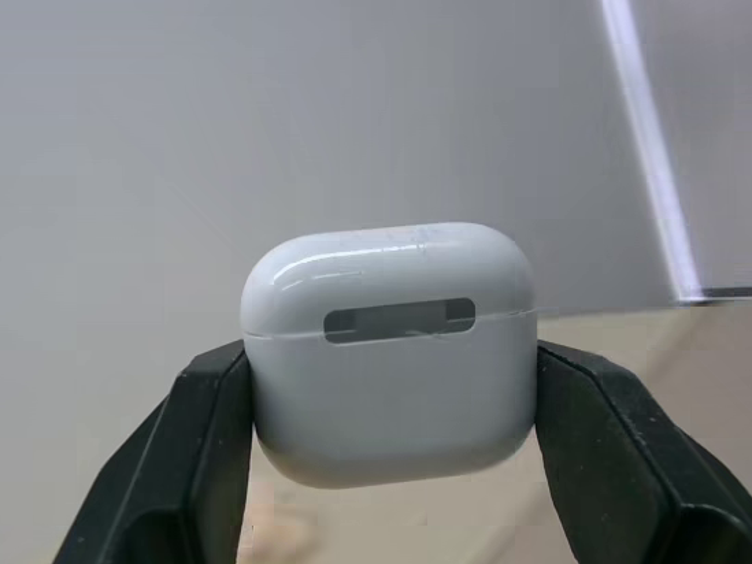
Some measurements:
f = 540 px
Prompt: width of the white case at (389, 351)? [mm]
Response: Best guess: 47 mm.

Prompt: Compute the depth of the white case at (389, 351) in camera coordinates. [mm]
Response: I'd say 86 mm.

